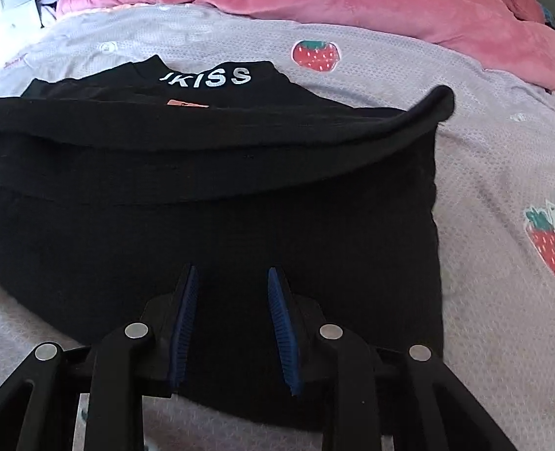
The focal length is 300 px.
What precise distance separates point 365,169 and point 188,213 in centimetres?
9.8

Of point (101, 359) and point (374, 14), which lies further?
point (374, 14)

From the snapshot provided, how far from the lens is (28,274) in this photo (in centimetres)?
12.5

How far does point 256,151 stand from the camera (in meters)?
0.16

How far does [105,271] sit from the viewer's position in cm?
13.3

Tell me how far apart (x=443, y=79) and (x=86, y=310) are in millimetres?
409

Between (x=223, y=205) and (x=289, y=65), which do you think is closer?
(x=223, y=205)

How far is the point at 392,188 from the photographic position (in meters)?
0.16

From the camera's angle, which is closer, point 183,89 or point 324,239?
point 324,239

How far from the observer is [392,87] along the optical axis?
27.7cm

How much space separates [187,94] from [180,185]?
0.14 m

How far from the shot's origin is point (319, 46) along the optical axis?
32.3cm

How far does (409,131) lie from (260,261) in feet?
0.36

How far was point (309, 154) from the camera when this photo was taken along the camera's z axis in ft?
0.52

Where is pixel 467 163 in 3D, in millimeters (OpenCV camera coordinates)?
(162, -47, 213)

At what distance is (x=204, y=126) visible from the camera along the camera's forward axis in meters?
0.16

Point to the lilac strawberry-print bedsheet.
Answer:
(505, 152)

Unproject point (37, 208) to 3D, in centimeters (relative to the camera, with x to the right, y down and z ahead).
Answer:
(-15.3, -0.8, 14.8)
